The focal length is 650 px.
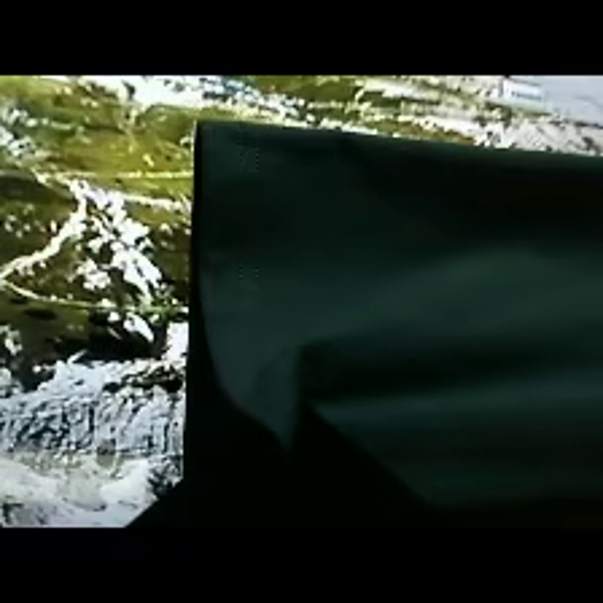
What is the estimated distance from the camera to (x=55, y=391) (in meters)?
0.27

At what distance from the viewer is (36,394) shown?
0.890 ft
